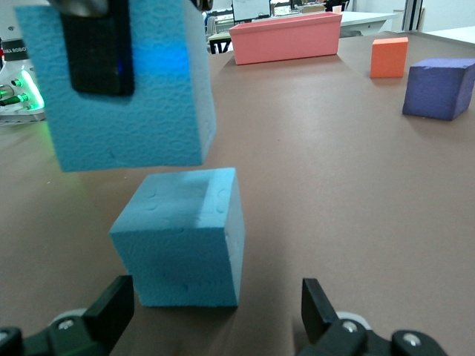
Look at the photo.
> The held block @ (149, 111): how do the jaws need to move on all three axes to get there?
2.5 centimeters left; 9.2 centimeters up; 4.0 centimeters back
